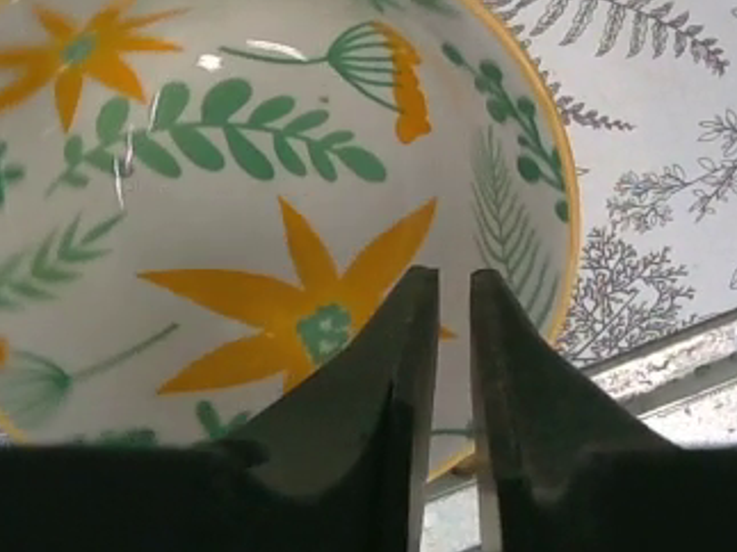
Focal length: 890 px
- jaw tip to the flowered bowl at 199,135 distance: 7.6 cm
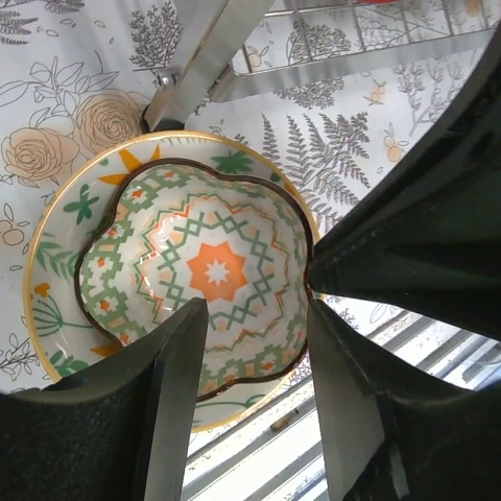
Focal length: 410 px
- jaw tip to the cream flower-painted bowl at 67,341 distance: 7.4 cm
